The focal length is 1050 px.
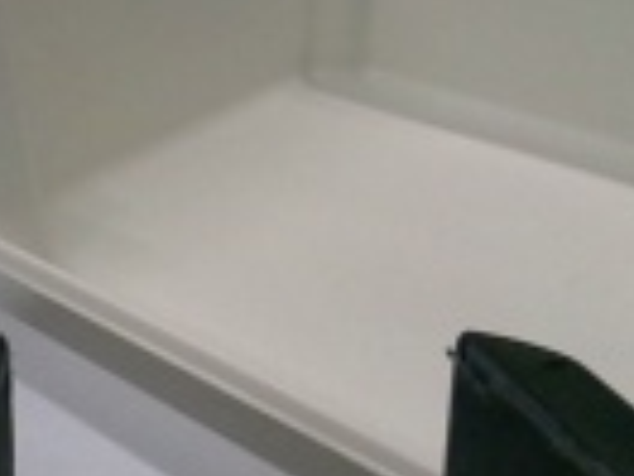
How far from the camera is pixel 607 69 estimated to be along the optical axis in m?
0.36

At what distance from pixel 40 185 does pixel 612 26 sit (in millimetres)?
186

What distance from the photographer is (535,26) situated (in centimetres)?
37.1

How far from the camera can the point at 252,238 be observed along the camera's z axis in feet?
1.00

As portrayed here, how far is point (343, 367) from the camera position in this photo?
0.26m

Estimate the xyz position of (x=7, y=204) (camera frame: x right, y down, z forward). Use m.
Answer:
(-0.079, -0.009, 0.260)

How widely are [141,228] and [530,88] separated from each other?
14.9cm

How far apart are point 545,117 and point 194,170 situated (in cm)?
12.3

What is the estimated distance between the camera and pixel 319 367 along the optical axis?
25.6 cm

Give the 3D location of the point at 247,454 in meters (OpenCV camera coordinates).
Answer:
(-0.016, 0.048, 0.231)

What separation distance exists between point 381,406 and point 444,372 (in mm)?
21

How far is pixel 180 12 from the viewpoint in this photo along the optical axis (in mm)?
338

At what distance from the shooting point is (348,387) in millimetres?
251

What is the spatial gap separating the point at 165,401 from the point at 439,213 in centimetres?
11.9

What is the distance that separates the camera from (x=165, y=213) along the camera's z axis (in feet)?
1.03

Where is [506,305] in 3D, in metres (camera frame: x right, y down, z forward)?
(0.049, 0.019, 0.288)

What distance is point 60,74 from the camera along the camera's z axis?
0.30 metres
